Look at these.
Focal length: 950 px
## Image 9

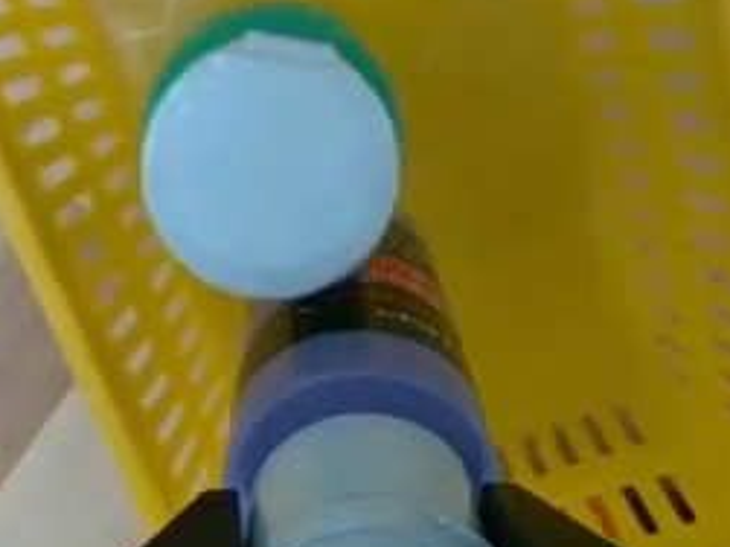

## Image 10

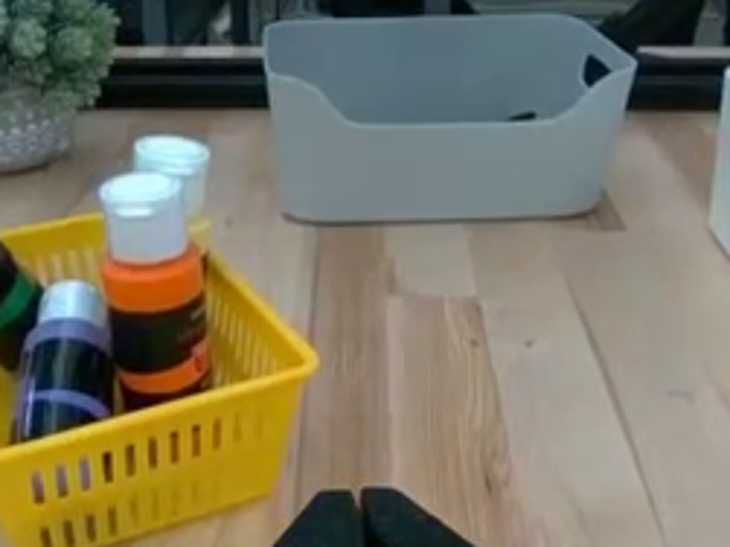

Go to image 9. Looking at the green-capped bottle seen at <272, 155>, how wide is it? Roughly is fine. The breadth of the green-capped bottle seen at <272, 155> is about 3 cm.
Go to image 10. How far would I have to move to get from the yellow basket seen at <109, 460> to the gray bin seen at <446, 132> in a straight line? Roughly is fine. distance from the yellow basket seen at <109, 460> to the gray bin seen at <446, 132> is roughly 29 cm
